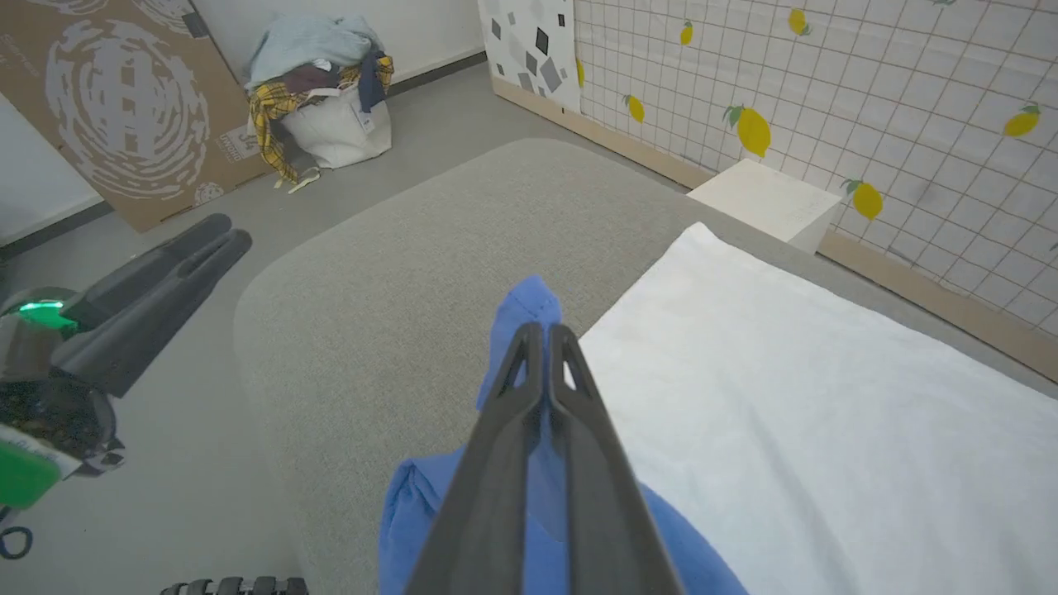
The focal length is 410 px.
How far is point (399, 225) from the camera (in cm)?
50.6
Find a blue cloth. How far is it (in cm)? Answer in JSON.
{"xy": [424, 473], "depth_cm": 27.2}
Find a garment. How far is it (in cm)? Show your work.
Position in the image: (302, 40)
Endpoints: (253, 56), (369, 27)
Size in the image = sqrt((369 - 253)**2 + (56 - 27)**2) = 120 px
Actual size ~ 39.1 cm
Depth = focal length * actual size / size in the image = 410 * 39.1 / 120 = 133.6 cm
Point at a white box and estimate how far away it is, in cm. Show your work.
Position in the image: (773, 201)
Endpoints: (718, 174), (827, 226)
Size in the image = sqrt((827 - 718)**2 + (226 - 174)**2) = 121 px
Actual size ~ 23.5 cm
Depth = focal length * actual size / size in the image = 410 * 23.5 / 121 = 79.6 cm
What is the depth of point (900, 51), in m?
0.600
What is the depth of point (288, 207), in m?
1.387
